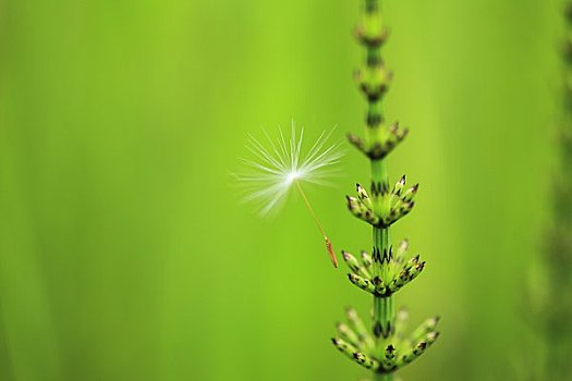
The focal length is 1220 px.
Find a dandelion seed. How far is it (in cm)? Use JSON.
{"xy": [288, 172], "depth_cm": 12.5}
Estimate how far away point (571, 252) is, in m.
0.158
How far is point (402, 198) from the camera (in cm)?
10.5
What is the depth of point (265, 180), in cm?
12.4
